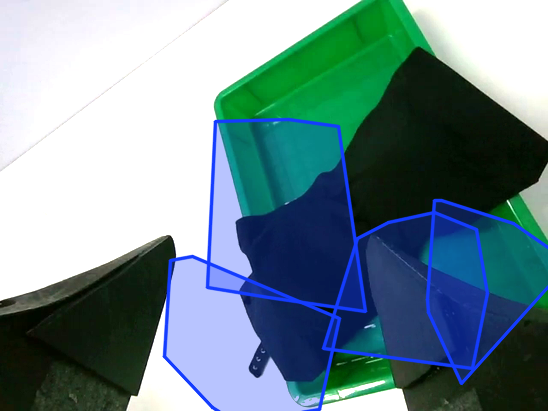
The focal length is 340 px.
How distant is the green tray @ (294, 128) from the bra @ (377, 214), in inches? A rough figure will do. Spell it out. seven inches
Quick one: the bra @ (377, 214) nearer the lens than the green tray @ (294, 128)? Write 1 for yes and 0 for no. 1
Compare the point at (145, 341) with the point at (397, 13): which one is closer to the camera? the point at (145, 341)
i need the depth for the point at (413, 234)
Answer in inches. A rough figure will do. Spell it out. thirteen inches
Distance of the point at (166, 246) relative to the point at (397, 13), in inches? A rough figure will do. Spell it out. thirteen inches
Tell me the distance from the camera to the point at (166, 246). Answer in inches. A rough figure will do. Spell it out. six inches
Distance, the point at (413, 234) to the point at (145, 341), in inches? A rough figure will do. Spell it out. eleven inches
